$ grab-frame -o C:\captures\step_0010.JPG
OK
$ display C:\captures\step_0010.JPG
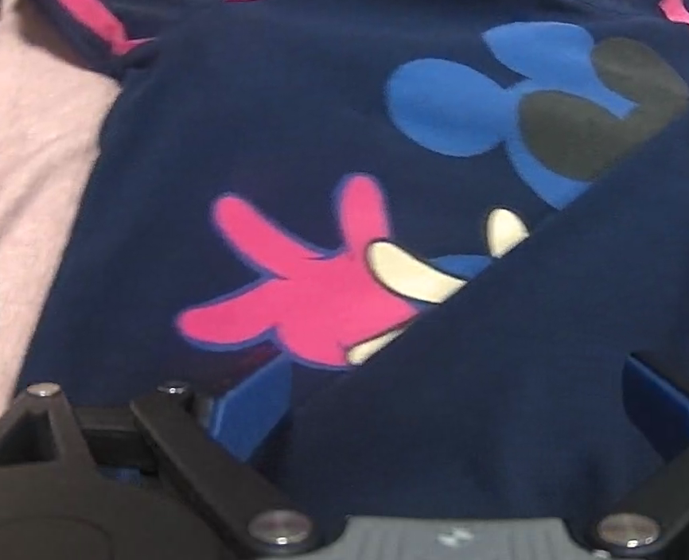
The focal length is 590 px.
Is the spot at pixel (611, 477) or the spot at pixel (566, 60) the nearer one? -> spot at pixel (611, 477)
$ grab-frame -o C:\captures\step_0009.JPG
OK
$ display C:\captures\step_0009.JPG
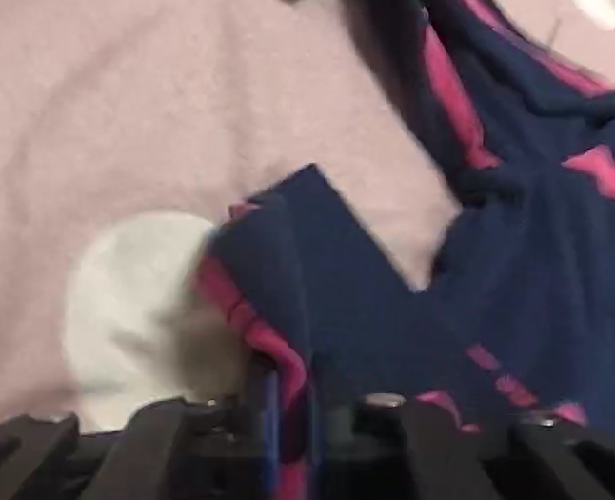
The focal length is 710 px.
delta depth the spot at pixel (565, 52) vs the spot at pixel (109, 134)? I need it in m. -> 0.242
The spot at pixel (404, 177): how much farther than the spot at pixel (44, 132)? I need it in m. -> 0.083
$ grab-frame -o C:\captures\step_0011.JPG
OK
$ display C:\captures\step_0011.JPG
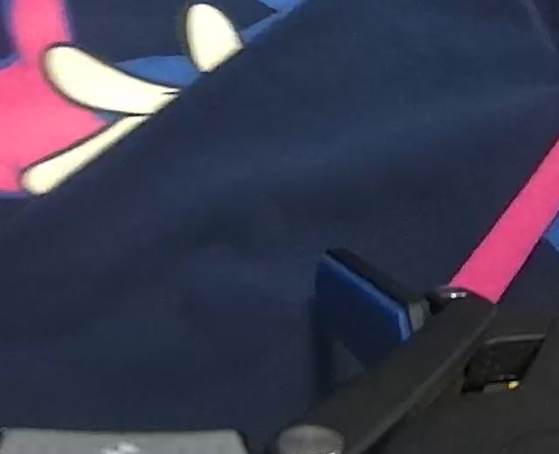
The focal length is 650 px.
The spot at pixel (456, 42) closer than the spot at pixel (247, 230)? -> no
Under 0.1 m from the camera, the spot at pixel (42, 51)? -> no
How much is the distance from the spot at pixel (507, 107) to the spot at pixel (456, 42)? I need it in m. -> 0.032
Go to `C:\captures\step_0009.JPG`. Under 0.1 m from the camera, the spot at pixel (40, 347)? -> no
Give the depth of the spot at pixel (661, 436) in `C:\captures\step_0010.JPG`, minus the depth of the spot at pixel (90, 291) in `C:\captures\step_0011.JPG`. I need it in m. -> -0.055
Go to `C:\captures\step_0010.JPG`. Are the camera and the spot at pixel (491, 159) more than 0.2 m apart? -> yes
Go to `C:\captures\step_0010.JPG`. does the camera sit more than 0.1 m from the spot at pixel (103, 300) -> yes
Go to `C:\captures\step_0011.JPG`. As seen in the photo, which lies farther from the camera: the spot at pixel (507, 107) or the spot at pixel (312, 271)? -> spot at pixel (507, 107)
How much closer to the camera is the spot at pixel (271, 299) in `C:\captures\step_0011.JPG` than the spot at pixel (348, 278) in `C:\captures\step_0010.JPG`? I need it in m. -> 0.036
